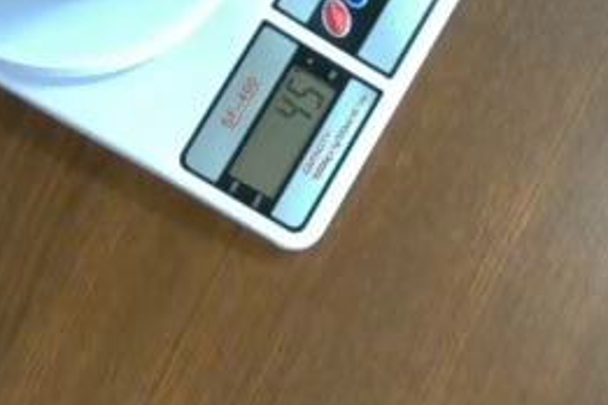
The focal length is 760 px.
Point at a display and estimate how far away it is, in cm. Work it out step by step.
Position in the image: (304, 98)
Edge pixels: (250, 186), (317, 76)
Span in pixels = sqrt((317 - 250)^2 + (186 - 76)^2) = 129 px
Real span: about 5.1 cm
Distance = focal length * real span / span in pixels = 760 * 5.1 / 129 = 30.0 cm
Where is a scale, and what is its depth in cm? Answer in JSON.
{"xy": [220, 47], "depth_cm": 29.7}
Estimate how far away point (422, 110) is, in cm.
31.8
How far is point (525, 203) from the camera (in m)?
0.314
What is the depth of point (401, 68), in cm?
30.5
